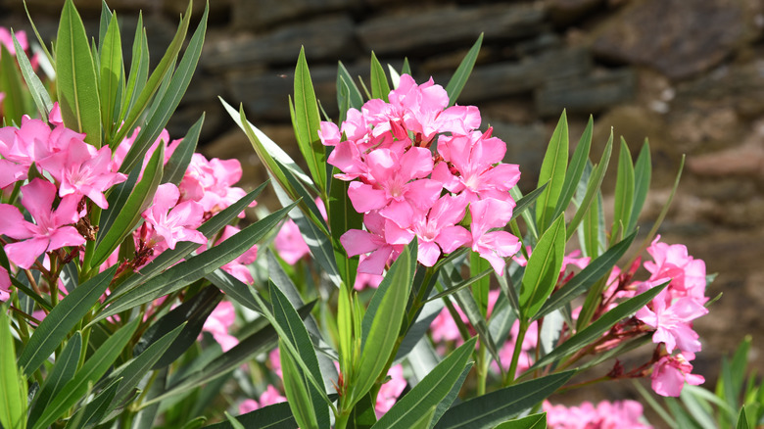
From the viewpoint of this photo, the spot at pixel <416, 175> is 529 mm away.
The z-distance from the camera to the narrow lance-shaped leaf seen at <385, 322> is 481 mm.
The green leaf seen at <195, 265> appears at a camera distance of 547 mm.
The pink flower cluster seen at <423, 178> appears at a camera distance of 542 mm.
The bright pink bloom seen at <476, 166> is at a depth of 543 mm.
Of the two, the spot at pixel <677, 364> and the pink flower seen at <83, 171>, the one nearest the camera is the pink flower seen at <83, 171>.
